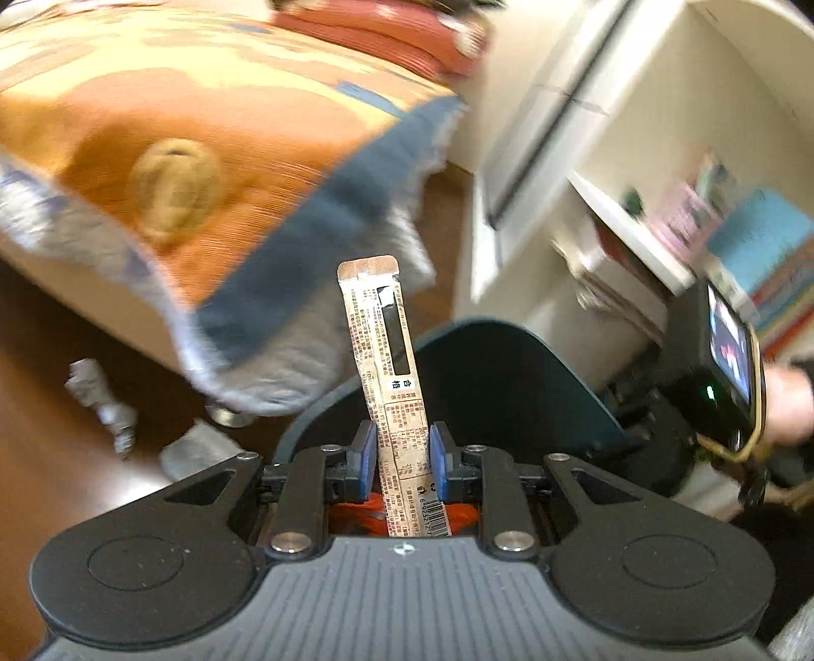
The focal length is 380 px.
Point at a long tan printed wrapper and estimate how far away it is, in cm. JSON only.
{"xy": [384, 346], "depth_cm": 13.5}
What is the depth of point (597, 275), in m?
0.418
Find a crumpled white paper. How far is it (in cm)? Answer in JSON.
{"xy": [99, 402], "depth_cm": 38.8}
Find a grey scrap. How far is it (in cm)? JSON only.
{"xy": [199, 448], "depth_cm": 44.0}
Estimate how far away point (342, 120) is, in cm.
24.9
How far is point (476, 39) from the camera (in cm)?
79.5
